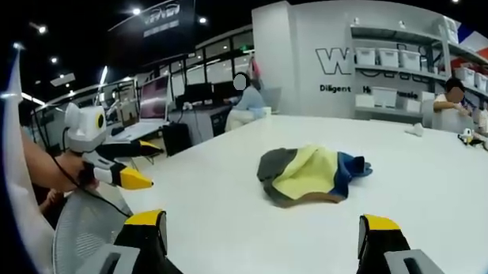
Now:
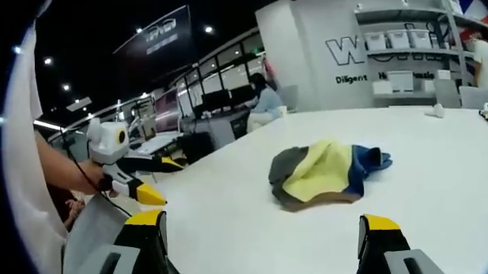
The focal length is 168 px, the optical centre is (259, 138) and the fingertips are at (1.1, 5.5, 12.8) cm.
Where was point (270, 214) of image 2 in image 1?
[261, 209]
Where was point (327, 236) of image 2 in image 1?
[318, 231]
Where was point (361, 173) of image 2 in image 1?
[346, 177]
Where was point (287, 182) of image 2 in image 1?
[277, 180]
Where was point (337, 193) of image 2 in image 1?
[324, 193]
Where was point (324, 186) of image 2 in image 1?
[312, 186]
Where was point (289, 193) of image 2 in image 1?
[279, 191]
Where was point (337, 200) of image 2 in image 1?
[324, 200]
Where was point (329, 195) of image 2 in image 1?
[316, 195]
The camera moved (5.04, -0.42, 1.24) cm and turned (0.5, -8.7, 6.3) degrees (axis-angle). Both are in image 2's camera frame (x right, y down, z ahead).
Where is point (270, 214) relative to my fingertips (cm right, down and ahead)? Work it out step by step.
Match in image 1: (261, 209)
Lens distortion: small
Corrected for the turn = (261, 209) rotated by (-0.5, 8.7, -6.3) degrees = (295, 210)
Shift in x = 295 - 270 = 25 px
Pixels from centre = 295 - 259 = 36 px
Depth = (focal length × move right - pixels from centre × move ahead) / shift = (168 × 5.04 - 36 × 1.24) / 25 = (846.72 - 44.64) / 25 = 802.08 / 25 = 32.1 cm
Right of the camera ≈ 2.4 cm
Down from the camera ≈ 15.7 cm
From the fingertips = (right, down, depth) - fingertips = (2.4, 15.7, 32.1) - (1.1, 5.5, 12.8) = (1.3, 10.2, 19.3) cm
If I closed now, would that point be between the fingertips? no
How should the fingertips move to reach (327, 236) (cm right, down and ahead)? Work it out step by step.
Match in image 1: (318, 231)
Lens distortion: noticeable, but triangulation still works here
Corrected for the turn = (318, 231) rotated by (-0.5, 8.7, -6.3) degrees = (360, 231)
Shift in x = 360 - 327 = 33 px
Pixels from centre = 360 - 259 = 101 px
Depth = (focal length × move right - pixels from centre × move ahead) / shift = (168 × 5.04 - 101 × 1.24) / 33 = (846.72 - 125.24) / 33 = 721.48 / 33 = 21.9 cm
Right of the camera ≈ 11.0 cm
Down from the camera ≈ 15.7 cm
From the fingertips = (right, down, depth) - fingertips = (11.0, 15.7, 21.9) - (1.1, 5.5, 12.8) = (9.9, 10.2, 9.1) cm
If I closed now, would that point be between the fingertips? no
